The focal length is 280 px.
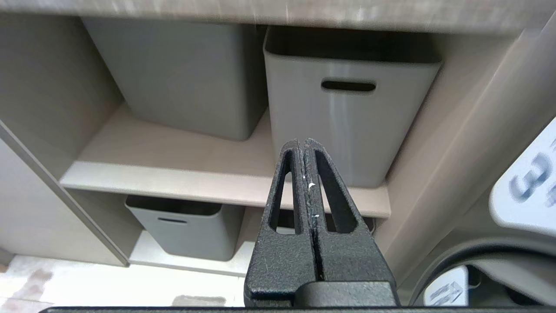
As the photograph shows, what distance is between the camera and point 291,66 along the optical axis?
400 millimetres

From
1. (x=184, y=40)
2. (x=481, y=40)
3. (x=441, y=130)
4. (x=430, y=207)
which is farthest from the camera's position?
(x=184, y=40)

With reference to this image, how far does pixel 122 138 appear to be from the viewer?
0.721 metres

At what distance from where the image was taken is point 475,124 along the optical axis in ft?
1.075

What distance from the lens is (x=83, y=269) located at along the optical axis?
3.070 ft

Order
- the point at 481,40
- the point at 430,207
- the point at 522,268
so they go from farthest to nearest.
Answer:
1. the point at 430,207
2. the point at 481,40
3. the point at 522,268

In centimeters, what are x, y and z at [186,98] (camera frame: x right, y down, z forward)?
(-20.8, -13.1, 64.2)

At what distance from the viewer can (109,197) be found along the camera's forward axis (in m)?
0.793

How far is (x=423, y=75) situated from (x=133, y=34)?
20.55 inches

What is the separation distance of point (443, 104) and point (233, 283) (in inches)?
31.67

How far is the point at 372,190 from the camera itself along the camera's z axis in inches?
23.81

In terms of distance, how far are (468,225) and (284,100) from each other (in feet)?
0.975

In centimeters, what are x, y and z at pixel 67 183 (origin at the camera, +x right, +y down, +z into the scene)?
(-47.1, 6.0, 62.5)

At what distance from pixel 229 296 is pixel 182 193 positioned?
0.458 metres

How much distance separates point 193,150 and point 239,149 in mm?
113

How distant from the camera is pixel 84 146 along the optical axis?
69.0 centimetres

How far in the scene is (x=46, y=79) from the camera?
577 mm

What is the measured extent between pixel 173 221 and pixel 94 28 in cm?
46.9

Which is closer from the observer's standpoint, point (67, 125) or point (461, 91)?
point (461, 91)

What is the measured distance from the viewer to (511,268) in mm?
254

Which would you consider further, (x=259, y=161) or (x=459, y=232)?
(x=259, y=161)

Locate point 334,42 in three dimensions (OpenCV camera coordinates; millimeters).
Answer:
(126, -257, 638)
